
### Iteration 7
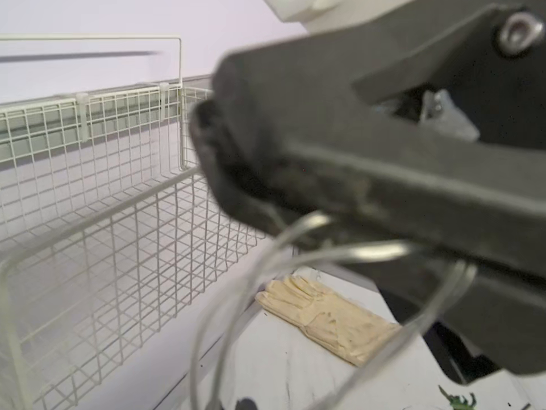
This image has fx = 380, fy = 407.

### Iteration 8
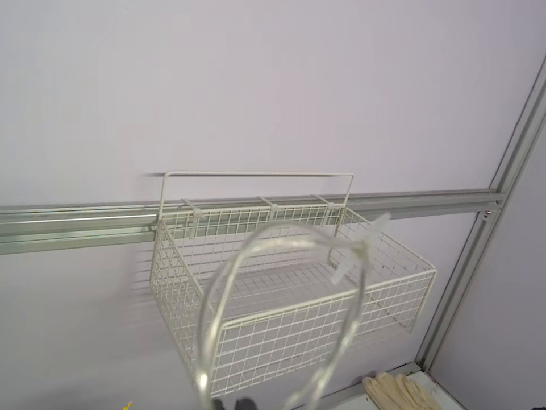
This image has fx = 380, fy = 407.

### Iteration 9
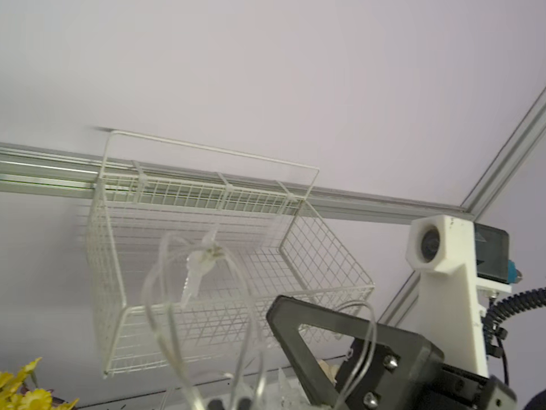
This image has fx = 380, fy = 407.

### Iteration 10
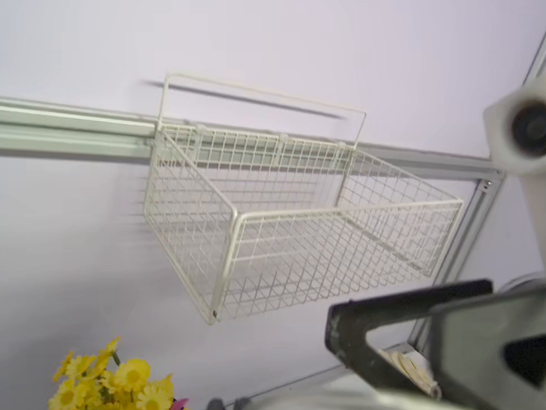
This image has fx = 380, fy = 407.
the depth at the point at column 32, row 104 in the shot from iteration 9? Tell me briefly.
Maybe 31.0cm.

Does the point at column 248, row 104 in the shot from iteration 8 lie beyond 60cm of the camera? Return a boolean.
false

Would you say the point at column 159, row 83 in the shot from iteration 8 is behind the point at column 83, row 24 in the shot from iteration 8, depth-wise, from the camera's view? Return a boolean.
true

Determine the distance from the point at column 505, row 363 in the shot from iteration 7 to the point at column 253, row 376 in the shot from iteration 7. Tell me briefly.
About 54.8cm, straight-line.

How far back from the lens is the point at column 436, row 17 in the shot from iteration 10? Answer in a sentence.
The camera is 52.3cm from the point at column 436, row 17 in the shot from iteration 10.

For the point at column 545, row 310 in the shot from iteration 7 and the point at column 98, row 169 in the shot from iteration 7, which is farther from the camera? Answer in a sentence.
It's the point at column 98, row 169 in the shot from iteration 7.

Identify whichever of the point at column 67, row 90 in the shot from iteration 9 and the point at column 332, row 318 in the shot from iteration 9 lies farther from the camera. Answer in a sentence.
It's the point at column 67, row 90 in the shot from iteration 9.

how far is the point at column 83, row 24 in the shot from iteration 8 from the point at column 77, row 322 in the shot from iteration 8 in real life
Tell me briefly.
About 28.8cm apart.

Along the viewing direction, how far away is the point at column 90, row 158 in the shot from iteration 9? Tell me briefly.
35.5cm, roughly.

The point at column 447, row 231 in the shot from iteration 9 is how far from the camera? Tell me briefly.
23.3cm from the camera.

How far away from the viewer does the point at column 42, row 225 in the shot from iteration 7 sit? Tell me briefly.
30.9cm or so.

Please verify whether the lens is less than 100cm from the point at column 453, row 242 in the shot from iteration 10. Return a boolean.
true

